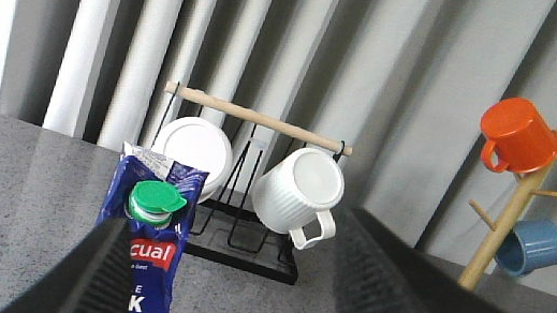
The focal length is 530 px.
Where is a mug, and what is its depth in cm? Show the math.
Location: (534, 246)
Opposite edges: (520, 221), (536, 267)
Span in pixels = sqrt((536 - 520)^2 + (267 - 221)^2) = 49 px
True span ≈ 6.4 cm
Depth = focal length * true span / span in pixels = 530 * 6.4 / 49 = 69.2 cm
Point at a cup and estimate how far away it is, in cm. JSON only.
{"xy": [298, 192], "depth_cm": 58.8}
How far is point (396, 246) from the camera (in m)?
0.095
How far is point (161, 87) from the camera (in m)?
0.782
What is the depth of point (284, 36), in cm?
78.1
